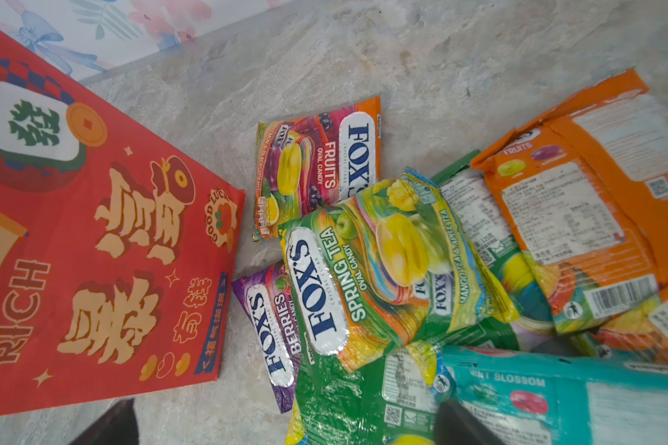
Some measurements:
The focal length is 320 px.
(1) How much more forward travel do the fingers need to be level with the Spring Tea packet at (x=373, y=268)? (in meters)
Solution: 0.138
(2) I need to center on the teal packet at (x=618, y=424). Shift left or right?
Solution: right
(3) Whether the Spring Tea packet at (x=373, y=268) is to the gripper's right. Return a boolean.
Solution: true
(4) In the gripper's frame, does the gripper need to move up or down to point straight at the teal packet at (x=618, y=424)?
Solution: down
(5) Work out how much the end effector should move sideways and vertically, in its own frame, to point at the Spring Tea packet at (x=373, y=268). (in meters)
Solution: right 0.066, down 0.038
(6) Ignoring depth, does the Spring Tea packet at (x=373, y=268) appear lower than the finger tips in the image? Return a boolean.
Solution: false
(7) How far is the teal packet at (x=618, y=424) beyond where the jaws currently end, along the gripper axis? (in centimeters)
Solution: 5.1
